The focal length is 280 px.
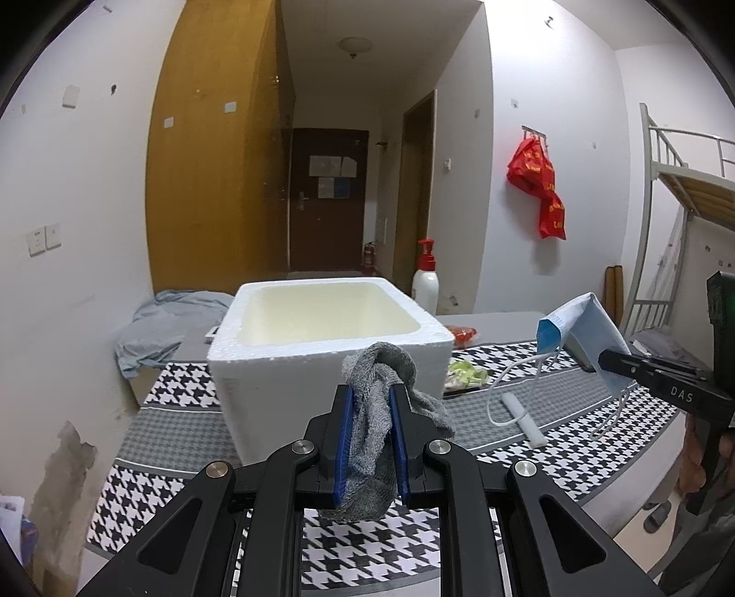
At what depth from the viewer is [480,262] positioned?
1487mm

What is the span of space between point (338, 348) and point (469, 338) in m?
0.411

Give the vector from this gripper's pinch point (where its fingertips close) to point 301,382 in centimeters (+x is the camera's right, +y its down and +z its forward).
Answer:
(-4.4, 0.6, 4.5)

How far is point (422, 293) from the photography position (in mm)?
462

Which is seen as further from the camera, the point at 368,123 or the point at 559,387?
the point at 368,123

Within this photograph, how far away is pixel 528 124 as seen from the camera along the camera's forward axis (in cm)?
116.9

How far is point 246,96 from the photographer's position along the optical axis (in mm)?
977

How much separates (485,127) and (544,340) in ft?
5.319

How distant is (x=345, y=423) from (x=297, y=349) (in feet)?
0.316

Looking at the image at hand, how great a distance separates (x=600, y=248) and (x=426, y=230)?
58.31 inches

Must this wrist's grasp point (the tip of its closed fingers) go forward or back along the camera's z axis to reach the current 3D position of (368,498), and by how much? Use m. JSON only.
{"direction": "back", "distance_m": 0.035}

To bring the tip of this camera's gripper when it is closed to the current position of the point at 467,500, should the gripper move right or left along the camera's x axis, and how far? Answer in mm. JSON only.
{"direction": "right", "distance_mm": 23}

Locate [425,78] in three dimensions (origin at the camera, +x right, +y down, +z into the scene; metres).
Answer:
(0.504, -2.174, 1.826)

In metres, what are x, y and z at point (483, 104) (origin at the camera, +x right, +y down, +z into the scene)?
(0.661, -1.247, 1.184)

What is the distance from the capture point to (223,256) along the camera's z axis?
129.7 centimetres

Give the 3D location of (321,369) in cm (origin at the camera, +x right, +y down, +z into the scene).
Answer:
(-3.1, 3.2, 17.6)

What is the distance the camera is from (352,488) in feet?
0.287

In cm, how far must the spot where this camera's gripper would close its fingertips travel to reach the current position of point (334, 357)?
5.1

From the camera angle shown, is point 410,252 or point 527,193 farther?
point 410,252

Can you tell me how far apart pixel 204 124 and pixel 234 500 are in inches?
62.89

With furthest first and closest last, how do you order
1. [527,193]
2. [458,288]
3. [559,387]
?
[458,288] → [527,193] → [559,387]

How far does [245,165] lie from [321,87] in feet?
9.017

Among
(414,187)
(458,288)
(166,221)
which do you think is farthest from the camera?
(414,187)

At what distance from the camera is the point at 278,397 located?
17.6 cm

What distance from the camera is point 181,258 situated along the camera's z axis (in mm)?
1243

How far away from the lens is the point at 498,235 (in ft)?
4.653
